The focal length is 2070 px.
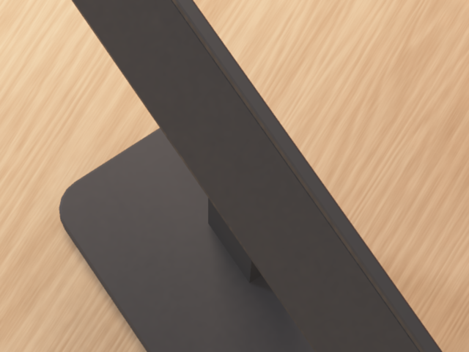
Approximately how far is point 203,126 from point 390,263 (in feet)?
1.085

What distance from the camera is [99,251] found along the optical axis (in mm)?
1533

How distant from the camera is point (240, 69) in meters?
1.102

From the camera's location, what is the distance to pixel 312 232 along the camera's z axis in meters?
1.141

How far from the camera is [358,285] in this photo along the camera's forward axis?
3.649ft

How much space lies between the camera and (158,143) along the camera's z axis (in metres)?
1.556

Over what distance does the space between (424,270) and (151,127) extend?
0.233 metres

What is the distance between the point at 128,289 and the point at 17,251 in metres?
0.089

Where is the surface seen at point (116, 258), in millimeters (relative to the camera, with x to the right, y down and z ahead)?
(-87, 61, 1532)

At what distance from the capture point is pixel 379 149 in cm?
156.8

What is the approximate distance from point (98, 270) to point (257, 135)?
43.2cm

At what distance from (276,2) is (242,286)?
0.228 m

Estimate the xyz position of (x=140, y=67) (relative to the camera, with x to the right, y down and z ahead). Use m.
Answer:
(-0.061, -0.070, 1.339)

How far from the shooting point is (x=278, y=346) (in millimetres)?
1516

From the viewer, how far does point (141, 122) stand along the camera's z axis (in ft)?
5.154

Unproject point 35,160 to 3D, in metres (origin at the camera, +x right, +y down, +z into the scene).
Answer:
(-0.150, -0.011, 1.562)

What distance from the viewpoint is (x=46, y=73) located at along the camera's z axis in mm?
1581

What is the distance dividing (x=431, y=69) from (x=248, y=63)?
14.0 cm
